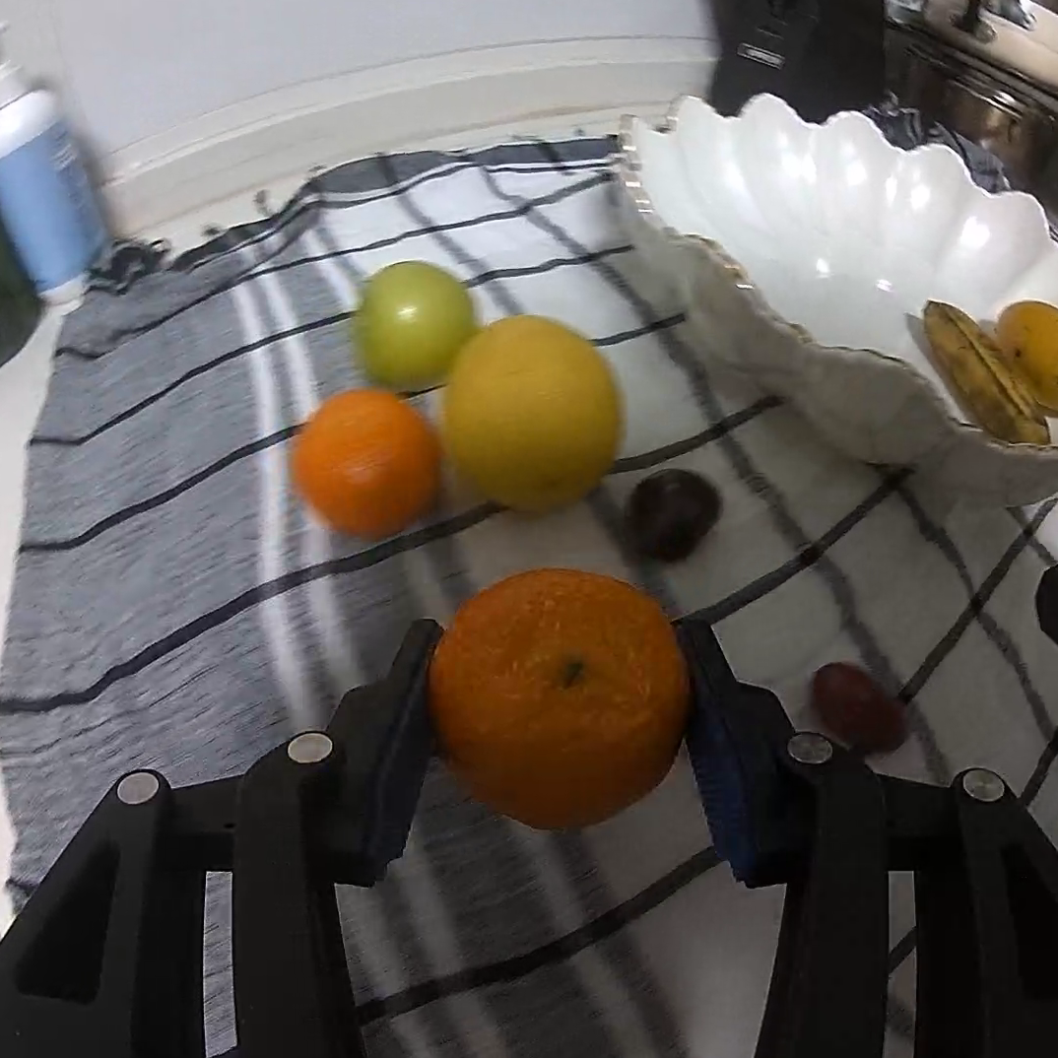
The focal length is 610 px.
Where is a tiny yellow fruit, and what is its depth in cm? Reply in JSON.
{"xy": [529, 418], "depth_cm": 16.2}
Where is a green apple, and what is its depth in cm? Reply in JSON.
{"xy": [415, 319], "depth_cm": 19.5}
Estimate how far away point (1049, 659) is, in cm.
15.9
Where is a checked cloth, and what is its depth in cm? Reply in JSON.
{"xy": [184, 622], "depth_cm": 16.2}
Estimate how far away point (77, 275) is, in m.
0.267
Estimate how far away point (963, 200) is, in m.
0.284
